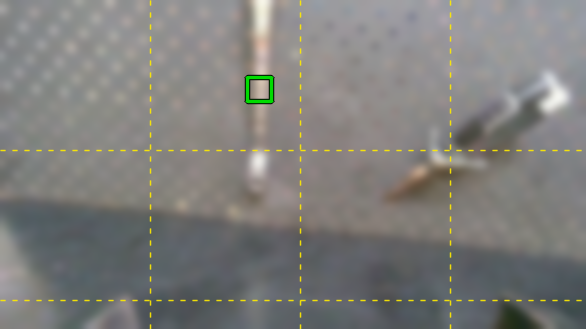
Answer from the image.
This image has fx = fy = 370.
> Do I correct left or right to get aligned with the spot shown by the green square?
Left.
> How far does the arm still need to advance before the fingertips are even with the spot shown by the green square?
24.5 centimeters.
